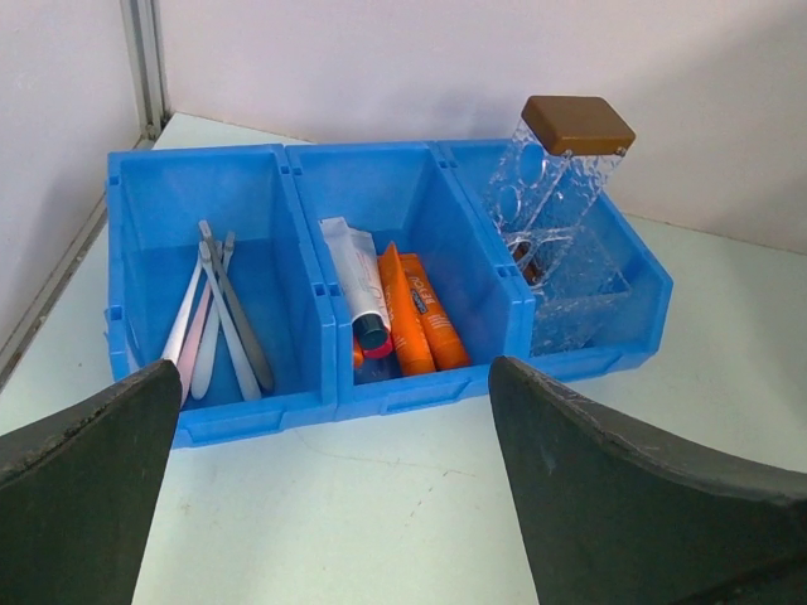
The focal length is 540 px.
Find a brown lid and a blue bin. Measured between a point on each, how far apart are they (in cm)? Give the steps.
Brown lid: pixel (576, 125), depth ≈ 43.9 cm
Blue bin: pixel (380, 183), depth ≈ 55.5 cm
Gap in the image plane ≈ 15.3 cm
Depth gap = 55.5 − 43.9 = 11.6 cm
Straight-line distance = √(gap in the image plane² + depth gap²) = √(15.3² + 11.6²) = 19.2 cm
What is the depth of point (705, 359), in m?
0.569
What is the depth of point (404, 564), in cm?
40.1
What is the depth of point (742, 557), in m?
0.057
